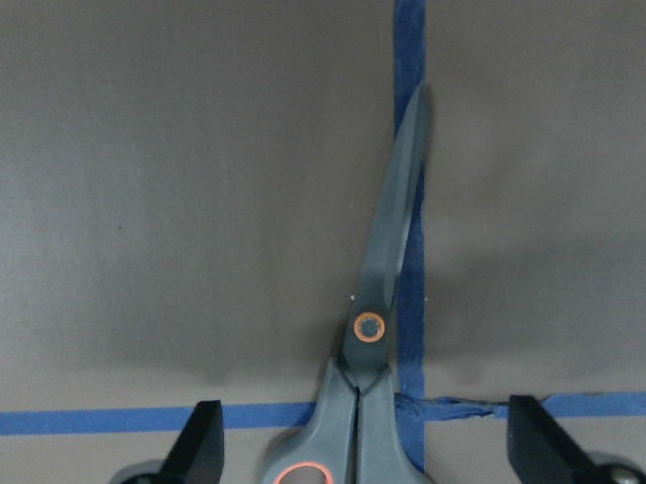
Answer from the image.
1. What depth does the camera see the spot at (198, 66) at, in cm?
15.3 cm
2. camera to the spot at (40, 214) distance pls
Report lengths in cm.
16.4 cm
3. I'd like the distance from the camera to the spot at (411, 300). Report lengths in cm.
16.7 cm
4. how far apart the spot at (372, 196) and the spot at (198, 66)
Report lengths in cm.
7.2 cm
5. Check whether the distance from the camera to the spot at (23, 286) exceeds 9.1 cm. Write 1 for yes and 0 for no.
1
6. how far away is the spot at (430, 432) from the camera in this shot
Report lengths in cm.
17.7 cm
